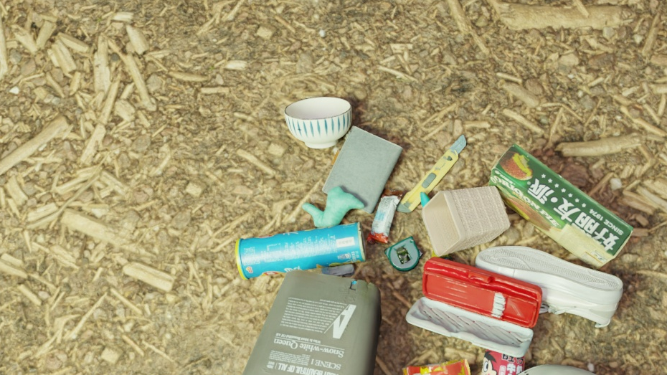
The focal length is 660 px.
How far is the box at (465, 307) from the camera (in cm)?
104.8
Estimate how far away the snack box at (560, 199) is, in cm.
109.4
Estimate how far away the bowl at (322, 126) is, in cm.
115.4
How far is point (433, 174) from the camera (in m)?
1.158
